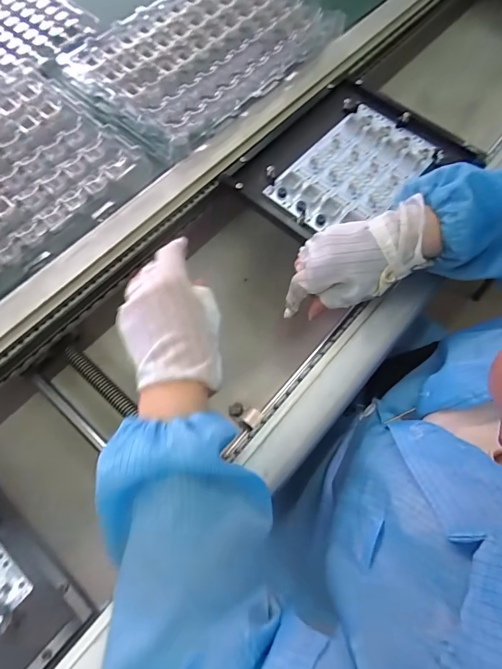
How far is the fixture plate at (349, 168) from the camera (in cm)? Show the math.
Edge pixels: (298, 222), (403, 129)
True span ≈ 17.8 cm
Apparent span = √((403 − 298)² + (222 − 129)²) = 140 px
Focal length ≈ 390 px
Depth = focal length × true span / apparent span = 390 × 17.8 / 140 = 49.6 cm
